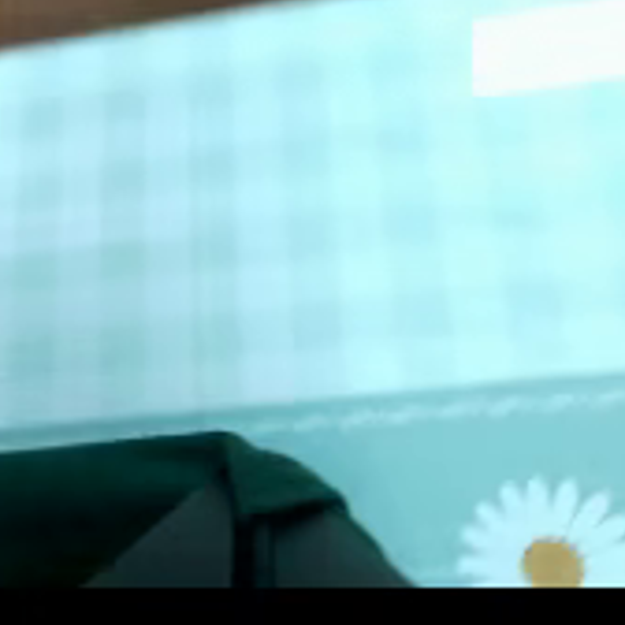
- distance camera the point at x=411, y=20
- 75.1 centimeters
- distance camera the point at x=68, y=265
- 70.8 centimeters
- distance camera the point at x=318, y=9
- 76.9 centimeters
- distance camera the point at x=589, y=195
- 67.2 centimeters
